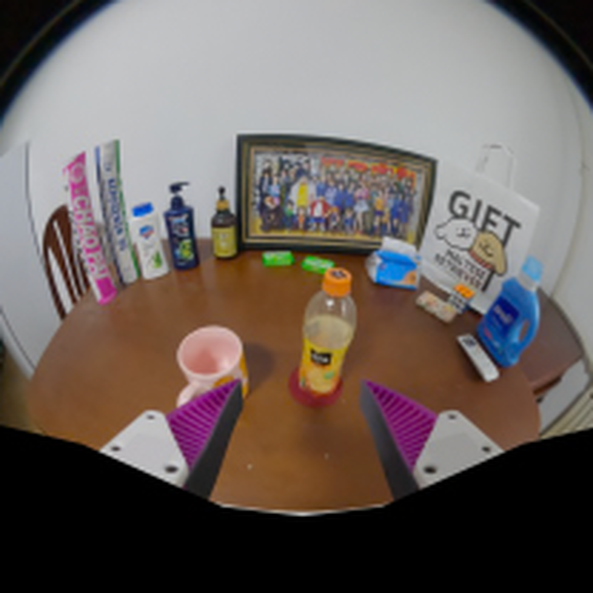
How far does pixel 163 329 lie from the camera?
47.5 centimetres

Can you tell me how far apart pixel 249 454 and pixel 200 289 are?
0.42m

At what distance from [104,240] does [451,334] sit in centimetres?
90.9

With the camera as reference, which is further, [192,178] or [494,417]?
[192,178]

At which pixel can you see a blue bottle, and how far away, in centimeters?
[511, 320], 38.6 centimeters

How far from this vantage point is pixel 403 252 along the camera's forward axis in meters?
0.61

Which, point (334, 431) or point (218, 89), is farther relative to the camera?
point (218, 89)

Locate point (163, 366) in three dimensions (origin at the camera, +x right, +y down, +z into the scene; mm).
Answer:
(-244, 130, 399)

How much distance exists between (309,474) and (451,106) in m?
1.07

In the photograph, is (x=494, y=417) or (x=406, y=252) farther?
(x=406, y=252)

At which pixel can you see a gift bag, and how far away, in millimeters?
(474, 235), 517 millimeters

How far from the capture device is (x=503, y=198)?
0.41 metres

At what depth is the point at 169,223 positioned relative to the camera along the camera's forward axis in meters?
0.57

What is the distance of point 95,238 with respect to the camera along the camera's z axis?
1.424ft

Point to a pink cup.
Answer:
[209, 360]

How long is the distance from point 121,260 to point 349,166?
70.4cm

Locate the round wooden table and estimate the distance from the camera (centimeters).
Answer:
[297,443], 31.4 centimeters

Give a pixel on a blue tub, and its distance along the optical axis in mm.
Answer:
[397, 263], 626 mm

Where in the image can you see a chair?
(61, 258)

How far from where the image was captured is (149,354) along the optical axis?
16.40 inches

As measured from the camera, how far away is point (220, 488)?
24.6 centimetres

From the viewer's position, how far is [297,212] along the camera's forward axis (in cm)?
72.0

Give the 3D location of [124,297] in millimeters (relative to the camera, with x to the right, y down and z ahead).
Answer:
(-461, 7, 547)
